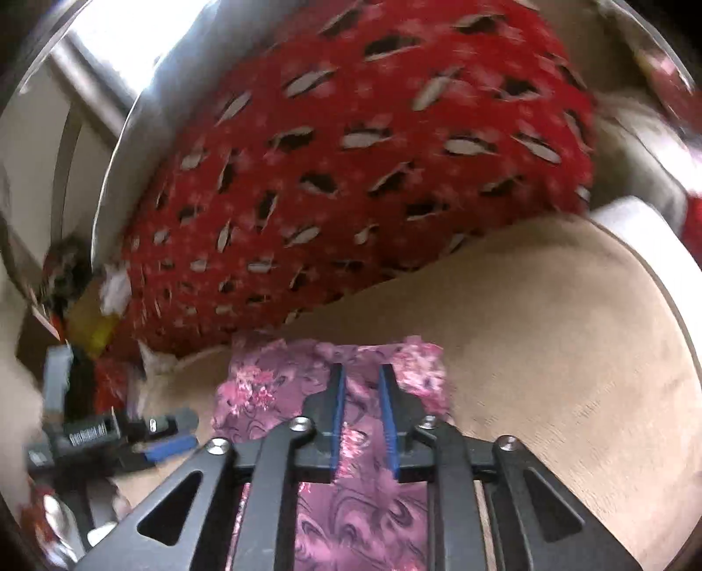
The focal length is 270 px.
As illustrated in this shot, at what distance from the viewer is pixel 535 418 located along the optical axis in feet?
0.376

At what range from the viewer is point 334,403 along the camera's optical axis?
9.1 cm

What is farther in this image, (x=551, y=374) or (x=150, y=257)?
(x=150, y=257)

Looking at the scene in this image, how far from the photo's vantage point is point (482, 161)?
0.680 ft

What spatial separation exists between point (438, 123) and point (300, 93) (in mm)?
124

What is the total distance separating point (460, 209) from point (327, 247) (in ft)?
0.499

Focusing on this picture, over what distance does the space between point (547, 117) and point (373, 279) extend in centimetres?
27.2

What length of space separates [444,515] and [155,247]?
46.0 cm

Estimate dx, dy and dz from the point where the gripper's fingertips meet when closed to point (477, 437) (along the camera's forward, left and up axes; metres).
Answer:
(0.001, -0.070, -0.044)

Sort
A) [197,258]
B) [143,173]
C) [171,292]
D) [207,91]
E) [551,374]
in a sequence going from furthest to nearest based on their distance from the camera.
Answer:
[171,292], [197,258], [143,173], [207,91], [551,374]

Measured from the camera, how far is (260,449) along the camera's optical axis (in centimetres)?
6.4

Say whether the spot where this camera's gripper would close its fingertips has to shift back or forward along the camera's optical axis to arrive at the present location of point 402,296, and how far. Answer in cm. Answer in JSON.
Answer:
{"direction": "forward", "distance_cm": 11.2}

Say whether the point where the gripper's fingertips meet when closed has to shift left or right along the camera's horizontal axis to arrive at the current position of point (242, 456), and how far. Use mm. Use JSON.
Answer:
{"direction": "left", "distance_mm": 34}

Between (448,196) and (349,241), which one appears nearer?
(448,196)

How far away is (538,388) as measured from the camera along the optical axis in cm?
12.4

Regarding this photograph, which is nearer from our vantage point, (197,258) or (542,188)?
(542,188)

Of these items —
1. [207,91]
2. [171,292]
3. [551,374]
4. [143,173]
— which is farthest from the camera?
[171,292]

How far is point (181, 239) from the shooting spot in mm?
318

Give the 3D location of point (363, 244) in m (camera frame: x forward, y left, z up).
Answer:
(0.296, -0.009, 0.060)

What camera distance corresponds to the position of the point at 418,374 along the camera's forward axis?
6.04 inches

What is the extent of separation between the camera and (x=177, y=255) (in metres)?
0.341

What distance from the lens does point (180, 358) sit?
0.586 m

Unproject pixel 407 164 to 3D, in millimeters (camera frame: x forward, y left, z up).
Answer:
(224, -48, 123)

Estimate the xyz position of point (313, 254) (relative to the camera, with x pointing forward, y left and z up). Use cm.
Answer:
(31.6, 4.9, 5.2)

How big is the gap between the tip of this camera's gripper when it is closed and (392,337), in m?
0.095

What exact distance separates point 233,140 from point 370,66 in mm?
151

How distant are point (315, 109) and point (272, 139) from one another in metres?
0.051
